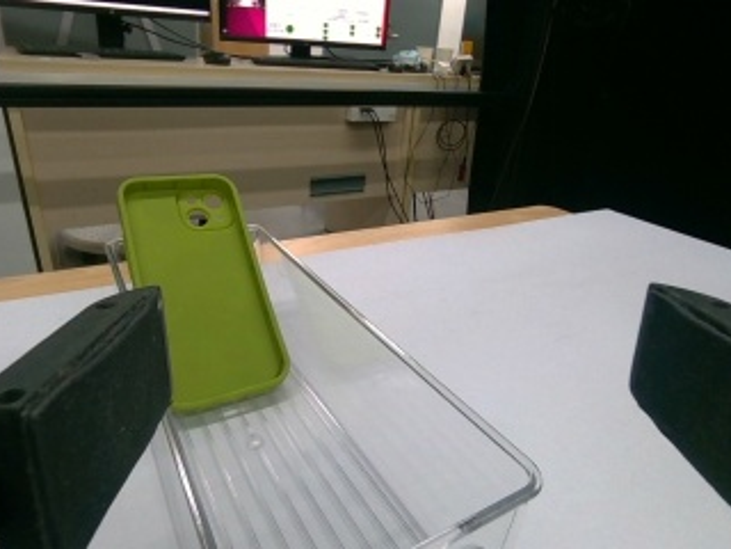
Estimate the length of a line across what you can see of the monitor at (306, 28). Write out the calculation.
Real size ≈ 60.5 cm
Opposite edges: (220, 28), (387, 28)
Size in the image = 387 − 220 = 167 px
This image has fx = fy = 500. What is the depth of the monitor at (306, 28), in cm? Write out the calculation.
Distance = focal length × real size / size in the image = 500 × 60.5 / 167 = 181.1 cm
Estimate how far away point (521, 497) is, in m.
0.144
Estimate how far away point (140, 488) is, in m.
0.231
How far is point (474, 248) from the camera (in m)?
0.537
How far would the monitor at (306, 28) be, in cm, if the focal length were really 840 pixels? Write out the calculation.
Distance = focal length × real size / size in the image = 840 × 60.5 / 167 = 304.3 cm
